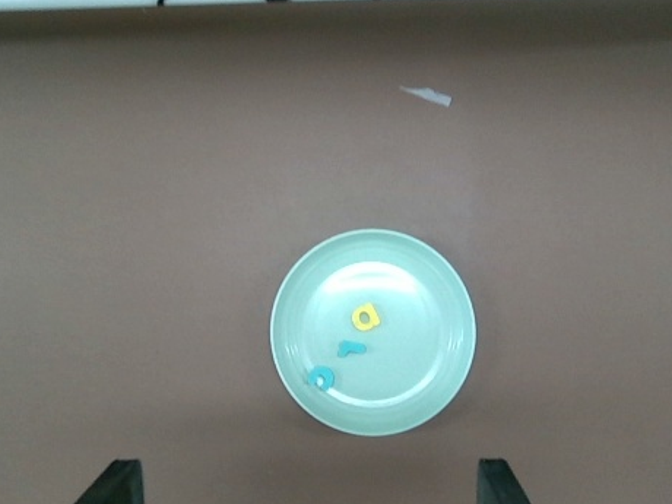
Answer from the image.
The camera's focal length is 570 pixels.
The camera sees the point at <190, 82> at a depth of 60 cm.
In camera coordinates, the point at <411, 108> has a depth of 59 cm.
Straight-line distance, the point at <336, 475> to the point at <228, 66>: 43 cm.
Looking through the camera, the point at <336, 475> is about 56 cm away.
